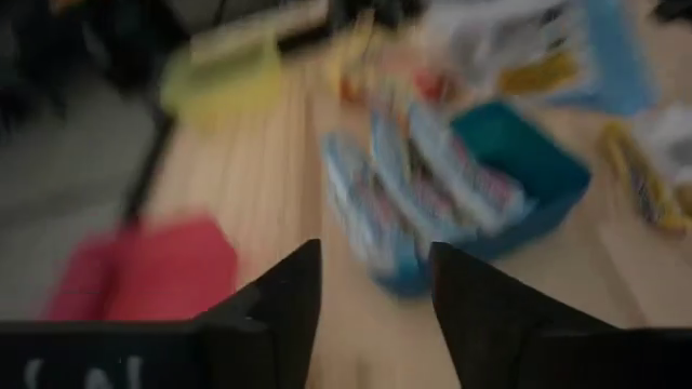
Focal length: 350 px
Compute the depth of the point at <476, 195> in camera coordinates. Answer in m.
0.234 m

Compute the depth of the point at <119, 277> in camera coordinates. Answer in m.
0.417 m

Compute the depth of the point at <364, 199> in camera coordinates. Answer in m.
0.259 m

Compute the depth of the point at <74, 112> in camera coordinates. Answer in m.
2.954 m

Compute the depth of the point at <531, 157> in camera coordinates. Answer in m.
0.310 m

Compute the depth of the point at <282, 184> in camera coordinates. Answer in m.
0.446 m

